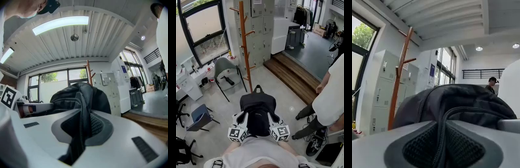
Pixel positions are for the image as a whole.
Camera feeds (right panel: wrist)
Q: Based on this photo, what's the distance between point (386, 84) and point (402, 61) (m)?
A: 0.988m.
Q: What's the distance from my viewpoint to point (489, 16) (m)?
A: 1.456m.
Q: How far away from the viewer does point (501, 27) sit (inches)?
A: 64.1in.
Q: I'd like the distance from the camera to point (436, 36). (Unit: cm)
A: 245.1cm.
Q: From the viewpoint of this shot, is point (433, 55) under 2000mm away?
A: Nope.
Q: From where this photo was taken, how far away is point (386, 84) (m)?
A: 1.388m.
